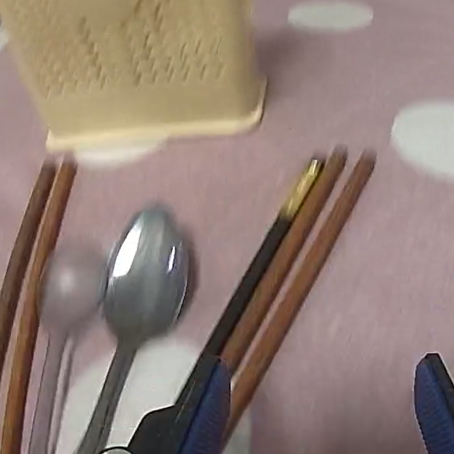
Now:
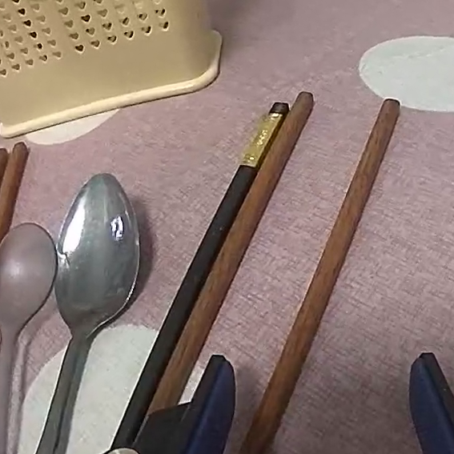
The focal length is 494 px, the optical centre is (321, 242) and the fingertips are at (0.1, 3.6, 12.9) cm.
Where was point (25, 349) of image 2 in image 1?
[70, 356]
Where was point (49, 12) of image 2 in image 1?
[113, 40]
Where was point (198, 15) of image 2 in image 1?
[250, 61]
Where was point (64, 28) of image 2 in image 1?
[126, 57]
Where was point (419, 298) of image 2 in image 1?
[428, 345]
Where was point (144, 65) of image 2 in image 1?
[194, 101]
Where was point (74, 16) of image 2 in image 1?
[137, 48]
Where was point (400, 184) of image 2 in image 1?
[420, 242]
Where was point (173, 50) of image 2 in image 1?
[224, 91]
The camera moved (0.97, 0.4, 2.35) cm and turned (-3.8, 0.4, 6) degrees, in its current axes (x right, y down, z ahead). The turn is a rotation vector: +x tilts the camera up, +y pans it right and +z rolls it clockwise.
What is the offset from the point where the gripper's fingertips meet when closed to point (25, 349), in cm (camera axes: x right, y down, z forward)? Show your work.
Match in image 1: (70, 356)
Lens distortion: too large to triangulate
Depth by eye ~ 14.4 cm
Right of the camera ~ -10.2 cm
Down from the camera ~ 3.7 cm
Offset = (right, down, depth) - fingertips = (-10.2, 3.7, 14.4) - (0.1, 3.6, 12.9) = (-10.3, 0.1, 1.5) cm
Between the fingers? no
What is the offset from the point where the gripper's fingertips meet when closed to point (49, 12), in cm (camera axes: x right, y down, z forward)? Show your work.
Match in image 1: (113, 40)
Lens distortion: too large to triangulate
Depth by eye ~ 18.3 cm
Right of the camera ~ -12.5 cm
Down from the camera ~ -10.5 cm
Offset = (right, down, depth) - fingertips = (-12.5, -10.5, 18.3) - (0.1, 3.6, 12.9) = (-12.6, -14.1, 5.4) cm
Between the fingers? no
